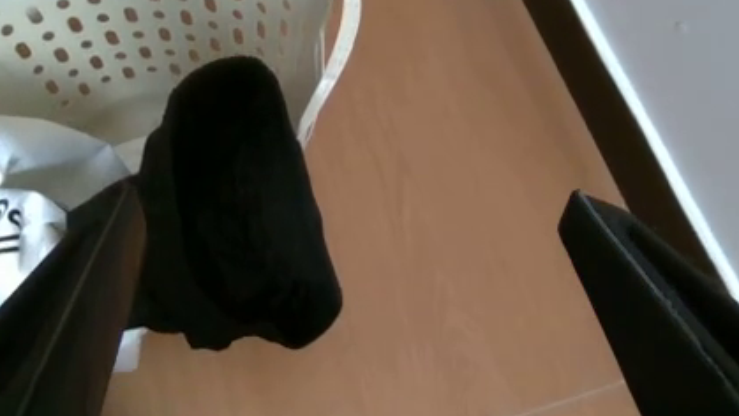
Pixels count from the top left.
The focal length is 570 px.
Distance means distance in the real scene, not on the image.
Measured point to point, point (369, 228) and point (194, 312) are 42.3 centimetres apart.
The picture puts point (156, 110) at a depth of 76.4 centimetres.
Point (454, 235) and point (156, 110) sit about 43.9 centimetres from each other.
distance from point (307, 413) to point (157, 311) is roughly 35.9 centimetres
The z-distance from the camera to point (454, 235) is 78.2 centimetres.
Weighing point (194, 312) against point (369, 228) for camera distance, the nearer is point (194, 312).
